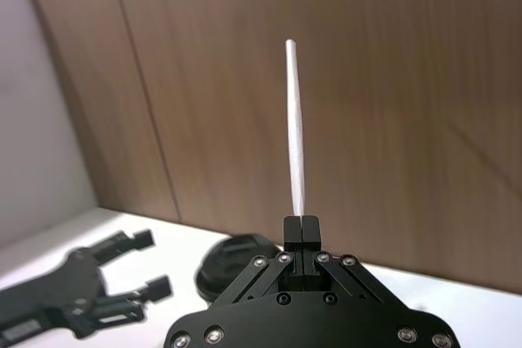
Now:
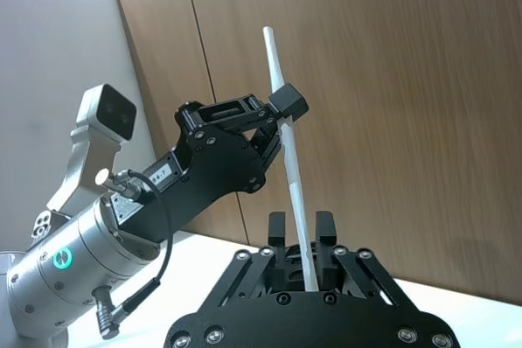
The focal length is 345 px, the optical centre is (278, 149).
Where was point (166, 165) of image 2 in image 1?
moved
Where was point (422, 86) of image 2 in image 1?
[347, 77]
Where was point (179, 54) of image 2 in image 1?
[93, 20]
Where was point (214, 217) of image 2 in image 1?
[142, 193]
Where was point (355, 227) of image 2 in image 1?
[285, 204]
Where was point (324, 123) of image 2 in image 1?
[255, 106]
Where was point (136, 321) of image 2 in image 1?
hidden
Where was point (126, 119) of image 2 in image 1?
moved
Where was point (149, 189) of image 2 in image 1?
moved
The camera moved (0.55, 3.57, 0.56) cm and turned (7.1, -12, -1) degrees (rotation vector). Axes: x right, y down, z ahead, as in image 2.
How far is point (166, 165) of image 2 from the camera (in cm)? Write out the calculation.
In image 1: it moved, so can't triangulate
Depth: about 22.3 cm
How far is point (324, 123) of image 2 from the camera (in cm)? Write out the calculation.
In image 1: (255, 106)
Lens distortion: small
With the camera's turn undone = (255, 106) rotated by (-7.1, 12, 1) degrees = (328, 149)
Shift in y = 149 - 123 = 26 px
Pixels from centre = 149 - 149 = 0 px
Depth = (focal length * move down - pixels from centre * move ahead) / shift = (345 * 3.57 - 0 * 0.56) / 26 = (1231.65 - 0) / 26 = 1231.65 / 26 = 47.4 cm
